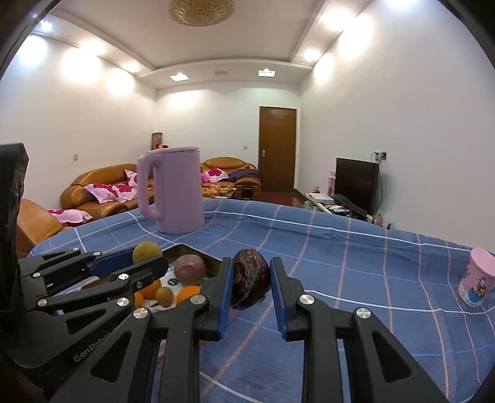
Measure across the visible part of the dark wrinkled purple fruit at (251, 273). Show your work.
Physical size ≈ 3.7 cm
Edges: (249, 307), (253, 249)
Apparent size = sqrt((253 - 249)^2 + (307 - 249)^2) = 58 px
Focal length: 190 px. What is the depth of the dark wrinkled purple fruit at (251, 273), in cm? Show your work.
Distance from the camera = focal length * physical size / apparent size = 190 * 3.7 / 58 = 12.1 cm
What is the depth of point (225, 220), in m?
0.50
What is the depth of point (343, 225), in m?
0.38
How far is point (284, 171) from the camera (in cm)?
433.7
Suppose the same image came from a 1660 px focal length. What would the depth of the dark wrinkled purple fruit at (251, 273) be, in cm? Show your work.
Distance from the camera = focal length * physical size / apparent size = 1660 * 3.7 / 58 = 105.9 cm
